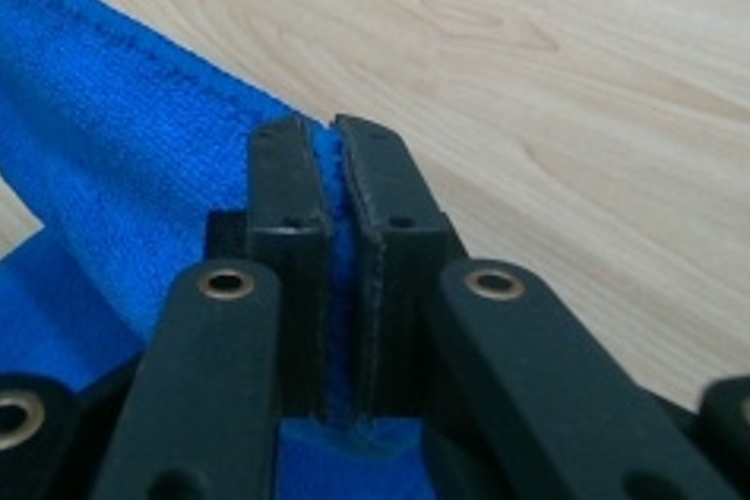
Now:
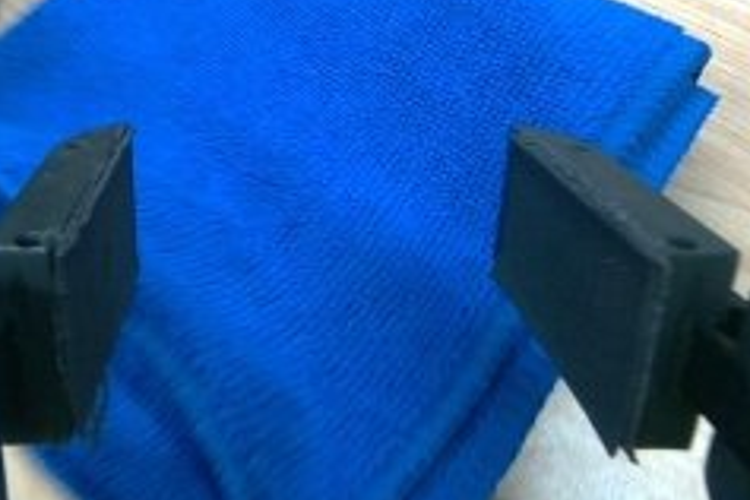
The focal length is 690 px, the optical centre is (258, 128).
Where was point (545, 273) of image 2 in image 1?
on the gripper
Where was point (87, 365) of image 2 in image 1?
on the gripper
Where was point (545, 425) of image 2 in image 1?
out of view
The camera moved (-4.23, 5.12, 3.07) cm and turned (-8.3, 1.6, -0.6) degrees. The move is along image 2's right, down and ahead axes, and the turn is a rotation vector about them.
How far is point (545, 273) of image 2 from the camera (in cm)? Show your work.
Same point in image 1: it moves with the camera, so can't triangulate
Depth by eye ~ 8.3 cm
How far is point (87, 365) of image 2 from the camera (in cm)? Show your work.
Same point in image 1: it moves with the camera, so can't triangulate
Depth by eye ~ 7.3 cm
